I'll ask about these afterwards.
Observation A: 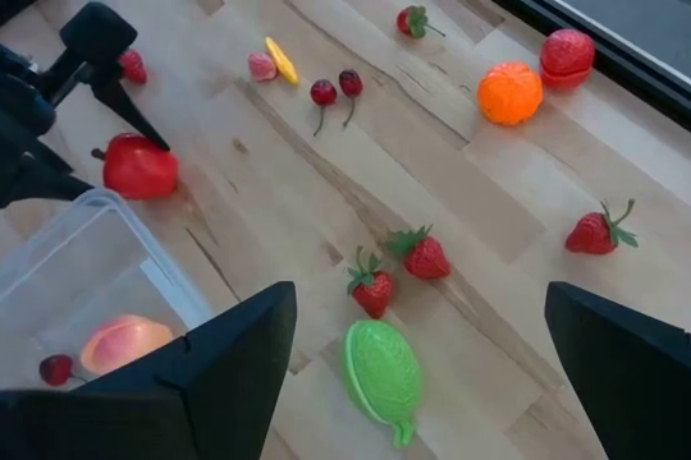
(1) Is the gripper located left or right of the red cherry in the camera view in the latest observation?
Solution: right
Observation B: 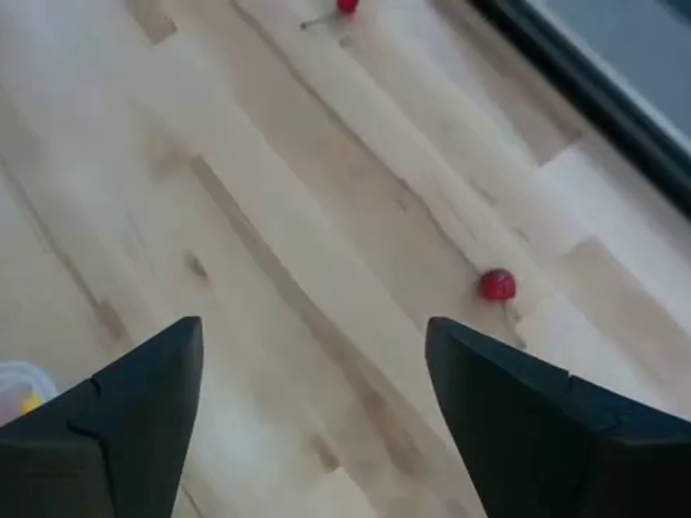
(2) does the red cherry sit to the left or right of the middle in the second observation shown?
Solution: right
